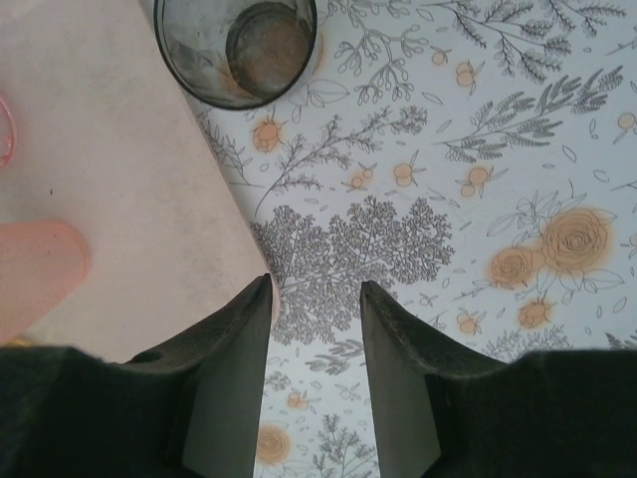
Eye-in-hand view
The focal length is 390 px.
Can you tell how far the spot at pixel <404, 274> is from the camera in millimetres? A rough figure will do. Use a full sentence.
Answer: The range from the camera to the spot at pixel <404, 274> is 273 mm.
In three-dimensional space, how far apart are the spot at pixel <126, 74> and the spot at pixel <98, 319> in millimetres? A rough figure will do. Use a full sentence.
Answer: The distance of the spot at pixel <126, 74> from the spot at pixel <98, 319> is about 186 mm.
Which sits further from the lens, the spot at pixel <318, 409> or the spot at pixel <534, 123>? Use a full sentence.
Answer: Seen from the camera, of the spot at pixel <534, 123> and the spot at pixel <318, 409> the further one is the spot at pixel <318, 409>.
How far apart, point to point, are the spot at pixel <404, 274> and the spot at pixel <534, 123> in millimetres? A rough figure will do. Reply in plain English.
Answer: Straight-line distance, the spot at pixel <404, 274> to the spot at pixel <534, 123>: 125 mm.
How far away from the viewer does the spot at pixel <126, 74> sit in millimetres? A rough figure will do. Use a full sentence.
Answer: From where the picture was taken, the spot at pixel <126, 74> is about 253 mm away.
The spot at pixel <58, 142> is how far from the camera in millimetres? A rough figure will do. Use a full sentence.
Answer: From the viewpoint of this photo, the spot at pixel <58, 142> is 271 mm away.
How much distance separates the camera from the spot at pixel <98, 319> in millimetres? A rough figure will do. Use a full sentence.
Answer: The photo places the spot at pixel <98, 319> at a depth of 307 mm.
